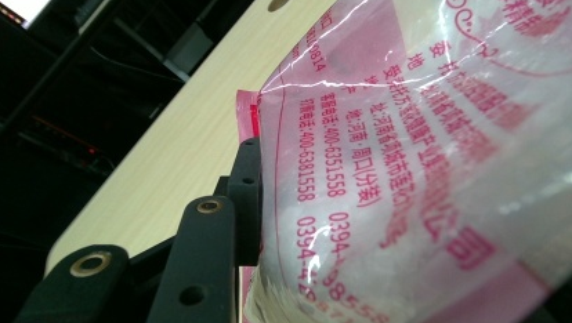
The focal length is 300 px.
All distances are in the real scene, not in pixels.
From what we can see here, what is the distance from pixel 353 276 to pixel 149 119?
1.660m

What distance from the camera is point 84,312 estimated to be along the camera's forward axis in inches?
1.82

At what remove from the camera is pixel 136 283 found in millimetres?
65

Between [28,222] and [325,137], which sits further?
[28,222]

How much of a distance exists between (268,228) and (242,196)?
0.039ft

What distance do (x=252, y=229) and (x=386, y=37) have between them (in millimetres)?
80

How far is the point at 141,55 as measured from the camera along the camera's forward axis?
5.114ft

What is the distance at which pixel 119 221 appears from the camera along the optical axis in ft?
1.292

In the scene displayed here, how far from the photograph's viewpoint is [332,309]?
0.063 meters

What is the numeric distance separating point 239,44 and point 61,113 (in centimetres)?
155.0

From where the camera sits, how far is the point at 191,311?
47mm

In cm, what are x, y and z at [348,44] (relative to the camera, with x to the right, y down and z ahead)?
(2.4, -4.4, 11.4)

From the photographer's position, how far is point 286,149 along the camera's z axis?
98 mm

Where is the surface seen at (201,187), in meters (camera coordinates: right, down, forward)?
(-0.090, 0.027, 0.319)

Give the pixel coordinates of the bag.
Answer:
(420,169)

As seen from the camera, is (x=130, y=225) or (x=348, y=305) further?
(x=130, y=225)

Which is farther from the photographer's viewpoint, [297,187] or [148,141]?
[148,141]

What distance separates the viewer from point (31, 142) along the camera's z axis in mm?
1392
